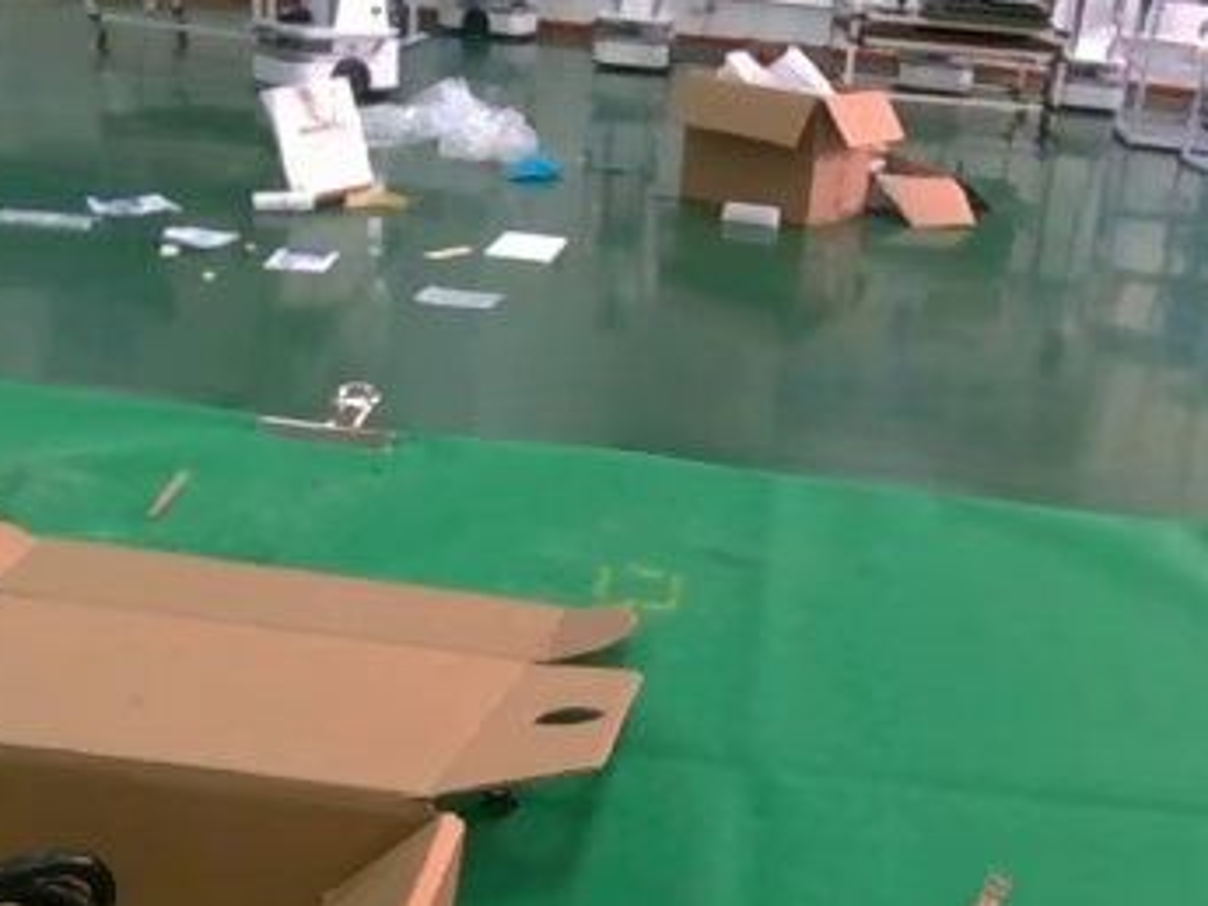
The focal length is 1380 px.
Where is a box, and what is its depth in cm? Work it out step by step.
Location: (779, 148)
Edge pixels: (683, 141), (871, 162)
Span in the image = sqrt((871 - 683)^2 + (162 - 141)^2) = 189 px
Real span: about 58.4 cm
Distance from the camera = focal length * real span / span in the image = 1380 * 58.4 / 189 = 426.4 cm
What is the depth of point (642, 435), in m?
2.763
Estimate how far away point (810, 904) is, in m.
0.446
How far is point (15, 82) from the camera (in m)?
4.794
